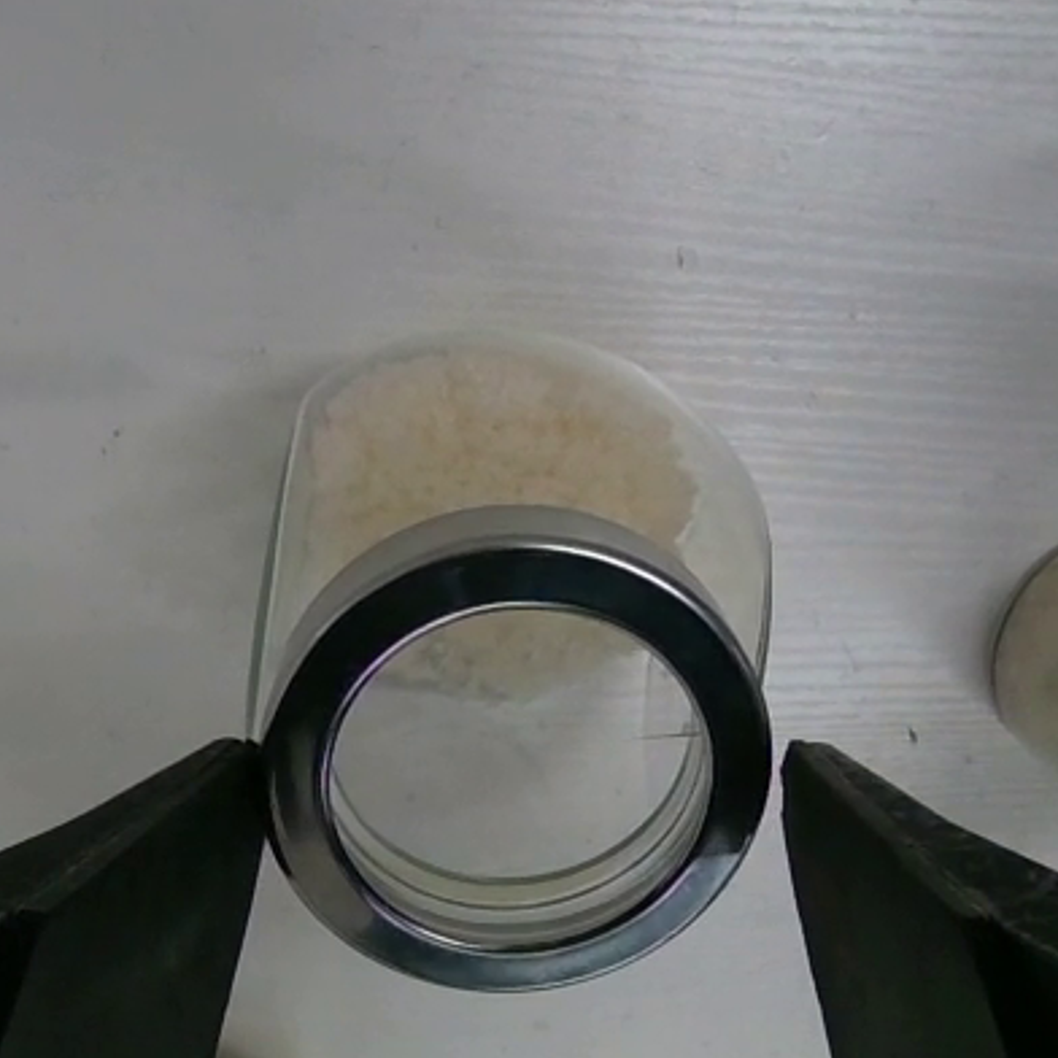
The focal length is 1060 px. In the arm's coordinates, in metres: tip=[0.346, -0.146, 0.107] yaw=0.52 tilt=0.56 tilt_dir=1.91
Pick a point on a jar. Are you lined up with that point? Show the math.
Jar: at (516, 603)
Going straight down, the gripper lands at: (489, 577)
Gap right in the image ≈ 0.000 m
Gap up in the image ≈ 0.026 m, after correcting for the viewing angle (in raw pixels, the point is below the landing spot)
Image right, in the arm's axes = (cos(yaw), sin(yaw)) = (cos(0.52), sin(0.52)) = (0.868, 0.497)
Image up, in the arm's axes = (-sin(yaw), cos(yaw)) = (-0.497, 0.868)
Move = gap right · image right + gap up · image up = 0.000 · (0.868, 0.497) + 0.026 · (-0.497, 0.868) = (-0.013, 0.023) m
Goal = tip + move = (0.346, -0.146) + (-0.013, 0.023) = (0.333, -0.123) m
Length of the move = √((-0.013)² + 0.023²) = 0.026 m
Lined up (within 0.02 m)? 0.026 ≥ 0.02, so no
